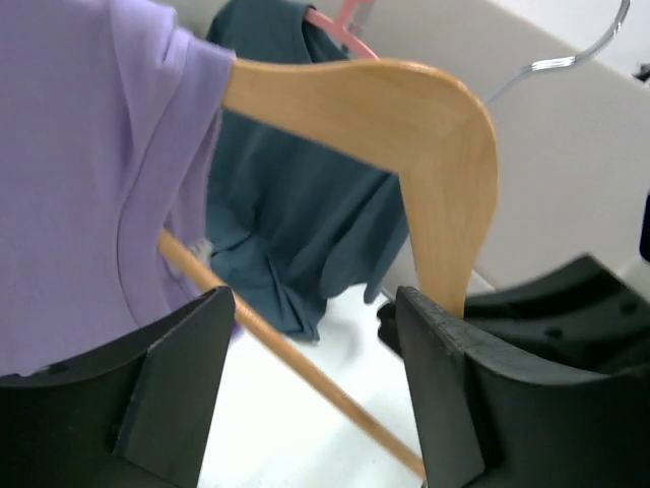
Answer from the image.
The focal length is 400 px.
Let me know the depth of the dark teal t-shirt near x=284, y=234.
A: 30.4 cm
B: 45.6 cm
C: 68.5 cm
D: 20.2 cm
C
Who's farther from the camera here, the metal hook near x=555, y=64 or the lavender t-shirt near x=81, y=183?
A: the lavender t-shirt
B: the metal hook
B
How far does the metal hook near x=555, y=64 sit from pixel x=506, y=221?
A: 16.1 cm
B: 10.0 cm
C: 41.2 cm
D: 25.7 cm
D
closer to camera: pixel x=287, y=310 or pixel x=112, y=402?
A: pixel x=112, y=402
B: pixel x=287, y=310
A
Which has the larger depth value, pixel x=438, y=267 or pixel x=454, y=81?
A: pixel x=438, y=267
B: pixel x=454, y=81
A
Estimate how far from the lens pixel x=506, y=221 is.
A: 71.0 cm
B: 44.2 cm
A
